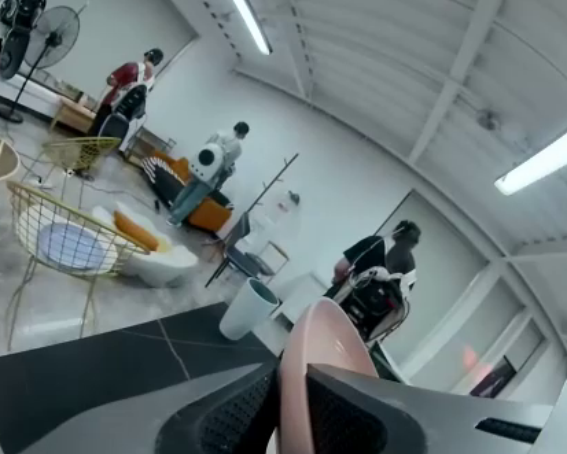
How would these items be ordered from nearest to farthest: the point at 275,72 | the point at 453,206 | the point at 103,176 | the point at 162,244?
the point at 162,244, the point at 103,176, the point at 453,206, the point at 275,72

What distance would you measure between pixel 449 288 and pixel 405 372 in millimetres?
1338

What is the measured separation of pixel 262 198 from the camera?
305.8cm

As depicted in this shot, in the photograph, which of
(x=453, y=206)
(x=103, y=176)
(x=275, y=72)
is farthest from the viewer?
(x=275, y=72)

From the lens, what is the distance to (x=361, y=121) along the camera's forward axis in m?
2.870

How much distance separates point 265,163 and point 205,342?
3.174 meters

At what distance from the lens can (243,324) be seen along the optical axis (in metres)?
0.374

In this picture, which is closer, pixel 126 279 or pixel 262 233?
pixel 126 279

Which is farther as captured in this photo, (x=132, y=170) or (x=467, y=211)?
(x=132, y=170)

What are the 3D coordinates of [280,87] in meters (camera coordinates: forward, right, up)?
(3.308, -0.043, 2.394)

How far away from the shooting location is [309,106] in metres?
3.289

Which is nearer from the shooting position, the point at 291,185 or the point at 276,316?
the point at 276,316

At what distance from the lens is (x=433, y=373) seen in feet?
6.922

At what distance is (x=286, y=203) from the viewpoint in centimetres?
285.4

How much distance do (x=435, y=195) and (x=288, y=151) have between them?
7.440ft

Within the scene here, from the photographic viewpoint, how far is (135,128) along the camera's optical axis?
10.293ft

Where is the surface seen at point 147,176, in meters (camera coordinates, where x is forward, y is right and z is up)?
(3.263, -2.333, 0.947)

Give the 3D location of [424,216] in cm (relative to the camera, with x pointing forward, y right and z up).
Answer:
(268.9, 201.9, 21.3)

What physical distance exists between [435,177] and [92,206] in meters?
3.905

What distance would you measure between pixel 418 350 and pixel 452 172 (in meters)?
2.446

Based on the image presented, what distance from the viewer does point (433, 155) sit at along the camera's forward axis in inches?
92.97

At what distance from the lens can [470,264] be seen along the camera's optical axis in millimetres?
2387

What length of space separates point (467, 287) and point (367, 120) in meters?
2.818
